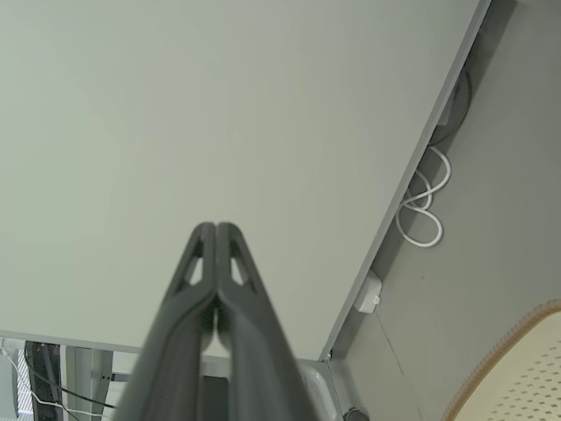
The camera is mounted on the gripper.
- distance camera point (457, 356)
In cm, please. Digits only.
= 71.5
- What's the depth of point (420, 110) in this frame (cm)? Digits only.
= 75.1
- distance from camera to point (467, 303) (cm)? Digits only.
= 71.4
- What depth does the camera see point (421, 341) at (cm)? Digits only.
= 80.8
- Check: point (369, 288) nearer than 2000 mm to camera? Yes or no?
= yes
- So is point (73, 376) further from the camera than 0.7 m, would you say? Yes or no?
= yes
